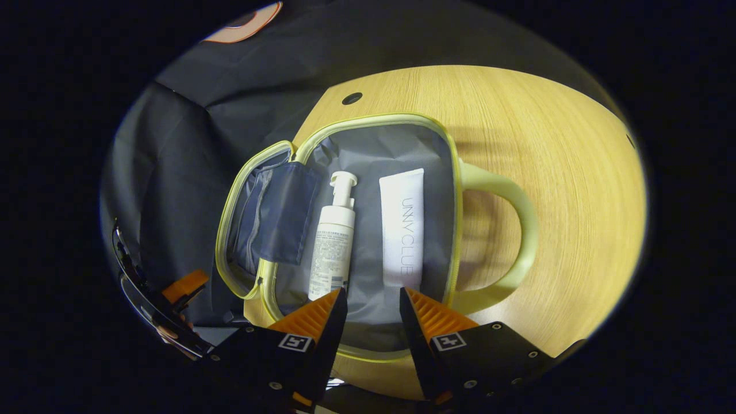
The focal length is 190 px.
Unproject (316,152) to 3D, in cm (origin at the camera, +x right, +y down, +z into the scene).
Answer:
(-7.6, -10.2, 25.3)

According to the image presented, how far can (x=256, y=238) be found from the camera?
0.28 m

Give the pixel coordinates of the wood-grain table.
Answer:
[546,144]

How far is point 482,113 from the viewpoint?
8.21 inches

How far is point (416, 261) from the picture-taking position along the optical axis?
0.19 m

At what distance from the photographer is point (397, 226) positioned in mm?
206

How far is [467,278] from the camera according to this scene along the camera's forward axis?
16.9cm

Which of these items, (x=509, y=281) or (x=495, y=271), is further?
(x=495, y=271)

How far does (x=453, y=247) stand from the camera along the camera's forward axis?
0.406 ft

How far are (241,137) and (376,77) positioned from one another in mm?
505

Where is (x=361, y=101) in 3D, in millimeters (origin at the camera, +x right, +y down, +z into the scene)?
(-13, -279, 339)

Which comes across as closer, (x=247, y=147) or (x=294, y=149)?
(x=294, y=149)

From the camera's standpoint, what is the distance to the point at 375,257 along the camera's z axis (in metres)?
0.22

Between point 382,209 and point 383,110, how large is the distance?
9.03 inches

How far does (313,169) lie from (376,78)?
34.5 centimetres

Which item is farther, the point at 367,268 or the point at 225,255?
the point at 225,255

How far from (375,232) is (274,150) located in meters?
0.25

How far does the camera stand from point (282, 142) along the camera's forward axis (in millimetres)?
285
